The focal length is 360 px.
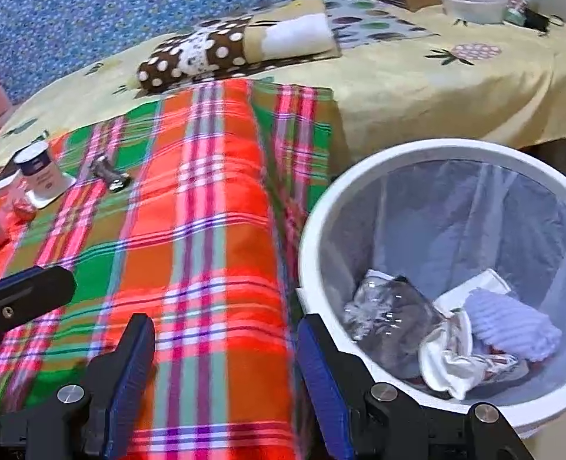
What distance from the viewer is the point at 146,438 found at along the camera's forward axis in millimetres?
161

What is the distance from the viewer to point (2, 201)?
415 millimetres

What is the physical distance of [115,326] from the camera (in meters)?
0.22

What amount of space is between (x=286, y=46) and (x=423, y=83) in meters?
0.31

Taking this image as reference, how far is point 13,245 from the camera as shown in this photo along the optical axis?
325mm

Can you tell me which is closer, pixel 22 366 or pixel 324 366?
pixel 324 366

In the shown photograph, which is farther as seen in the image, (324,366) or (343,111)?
(343,111)

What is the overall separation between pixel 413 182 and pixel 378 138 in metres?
0.32

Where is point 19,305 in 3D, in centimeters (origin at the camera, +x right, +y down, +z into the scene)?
(-10.9, 3.2, 12.0)

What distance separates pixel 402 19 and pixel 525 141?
0.56 meters

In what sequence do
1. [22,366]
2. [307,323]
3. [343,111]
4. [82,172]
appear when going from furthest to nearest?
1. [343,111]
2. [82,172]
3. [22,366]
4. [307,323]

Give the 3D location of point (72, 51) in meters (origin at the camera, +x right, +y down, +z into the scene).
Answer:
(-0.867, -0.784, 1.226)

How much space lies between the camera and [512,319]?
22.5 centimetres

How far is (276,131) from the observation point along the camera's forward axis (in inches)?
20.54

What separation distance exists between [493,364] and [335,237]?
151 millimetres

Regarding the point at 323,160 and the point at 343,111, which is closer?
the point at 323,160

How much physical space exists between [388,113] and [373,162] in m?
0.34

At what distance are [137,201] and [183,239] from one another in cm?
8.4

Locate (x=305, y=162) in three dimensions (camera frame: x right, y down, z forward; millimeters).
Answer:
(32, -95, 505)

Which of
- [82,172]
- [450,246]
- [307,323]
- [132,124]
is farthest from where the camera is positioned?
[132,124]

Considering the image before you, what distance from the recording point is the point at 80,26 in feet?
3.82

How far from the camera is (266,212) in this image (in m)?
0.30

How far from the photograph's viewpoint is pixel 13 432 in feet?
0.18
